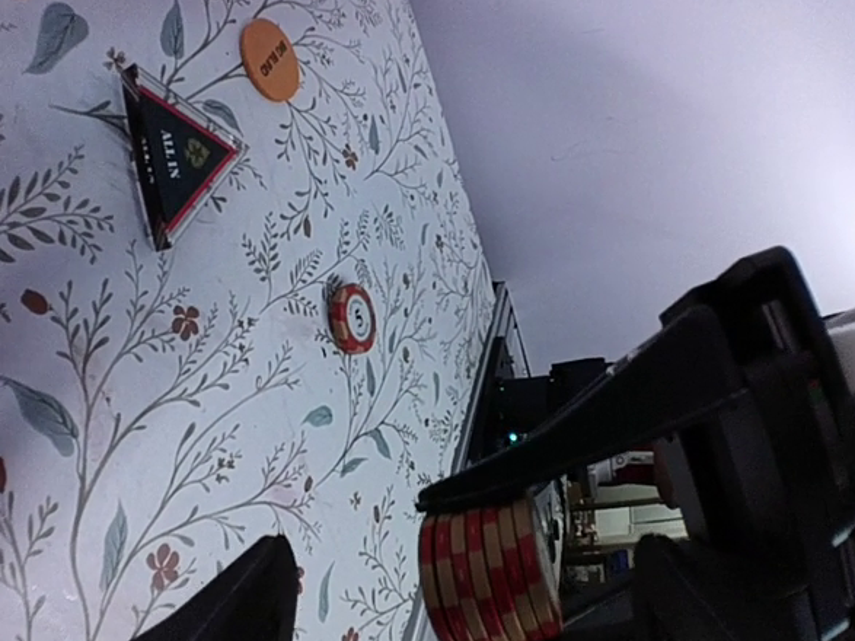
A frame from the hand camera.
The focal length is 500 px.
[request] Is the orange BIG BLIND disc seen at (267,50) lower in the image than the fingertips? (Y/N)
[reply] N.
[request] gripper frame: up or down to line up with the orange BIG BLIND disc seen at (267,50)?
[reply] Up.
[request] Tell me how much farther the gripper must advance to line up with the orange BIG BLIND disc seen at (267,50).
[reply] Around 8 in.
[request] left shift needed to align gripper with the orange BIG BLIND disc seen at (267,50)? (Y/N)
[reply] Y.
